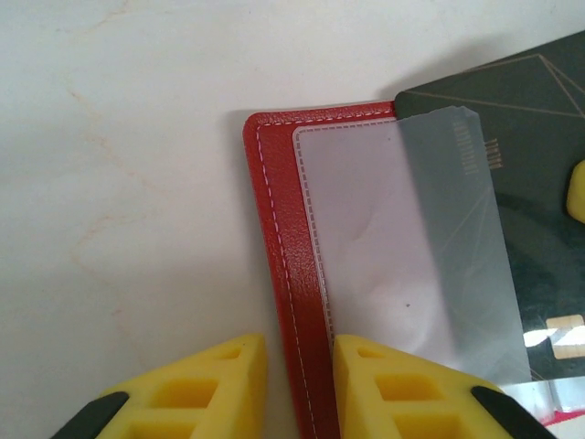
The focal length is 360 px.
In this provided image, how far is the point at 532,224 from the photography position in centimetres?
9.3

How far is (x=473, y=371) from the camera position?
97 millimetres

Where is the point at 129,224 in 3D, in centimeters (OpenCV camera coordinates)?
(-4.1, 0.1, 8.9)

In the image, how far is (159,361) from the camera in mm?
88

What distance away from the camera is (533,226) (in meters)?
0.093

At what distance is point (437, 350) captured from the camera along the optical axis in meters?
0.096

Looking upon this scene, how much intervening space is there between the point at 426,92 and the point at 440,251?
4.4 centimetres

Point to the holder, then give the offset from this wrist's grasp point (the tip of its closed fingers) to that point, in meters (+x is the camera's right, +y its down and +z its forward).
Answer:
(274, 219), offset (-0.006, -0.035, -0.004)

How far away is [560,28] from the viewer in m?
0.123

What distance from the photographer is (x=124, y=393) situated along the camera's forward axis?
0.206ft

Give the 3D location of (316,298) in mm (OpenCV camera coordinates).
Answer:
(6, 20, 91)

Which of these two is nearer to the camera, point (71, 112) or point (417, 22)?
point (71, 112)

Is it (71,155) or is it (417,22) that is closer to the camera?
(71,155)

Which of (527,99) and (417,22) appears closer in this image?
(527,99)

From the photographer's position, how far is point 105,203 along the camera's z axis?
0.088 metres

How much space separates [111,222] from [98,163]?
0.050 ft

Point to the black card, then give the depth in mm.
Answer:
[526,173], 92 mm

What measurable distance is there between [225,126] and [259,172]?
17 millimetres

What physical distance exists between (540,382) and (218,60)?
0.409ft
